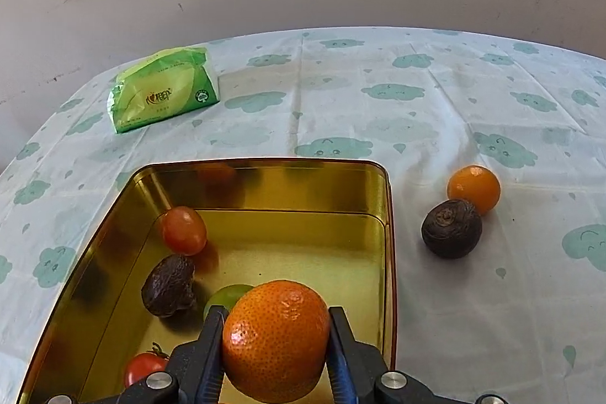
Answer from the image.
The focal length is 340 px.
A horizontal line sweeps down the photo from the top edge. Which of the dark wrinkled fruit at x=169, y=291 or the orange-red tomato at x=184, y=230 does it touch first? Format: JSON Answer: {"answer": "the orange-red tomato"}
Leaving out the nearer of the tangerine at x=277, y=340 and the orange-red tomato at x=184, y=230 to the camera, is the tangerine at x=277, y=340 the one left? Format: JSON Answer: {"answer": "no"}
Starting at the middle of the photo, does the path to the orange-red tomato at x=184, y=230 head towards or away from the right border? Format: JSON Answer: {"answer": "away from"}
If this photo were flipped top to bottom, which half would the dark wrinkled fruit at x=169, y=291 appear in, right or left? Format: JSON Answer: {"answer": "left"}
If you crop this photo from the bottom edge upward, is the orange-red tomato at x=184, y=230 the last of the two to be cut away, compared with the dark wrinkled fruit at x=169, y=291? Format: JSON Answer: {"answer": "yes"}
In this photo, which edge of the dark wrinkled fruit at x=169, y=291 faces toward the tangerine at x=277, y=340: left or right? Format: JSON Answer: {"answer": "right"}
